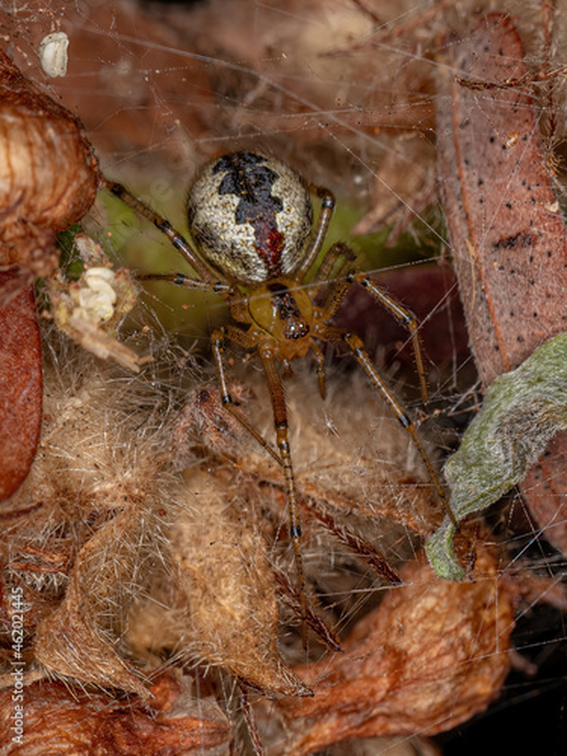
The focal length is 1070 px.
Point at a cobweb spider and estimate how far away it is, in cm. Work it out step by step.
Location: (274, 289)
Endpoints: (219, 158), (306, 611)
Size in pixels = sqrt((306 - 219)**2 + (611 - 158)**2) = 461 px
Physical size ~ 1.2 cm
Distance = focal length * physical size / size in pixels = 1070 * 1.2 / 461 = 2.8 cm
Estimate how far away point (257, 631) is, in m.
0.025
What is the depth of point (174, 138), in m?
0.028
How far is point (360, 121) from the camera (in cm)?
2.8
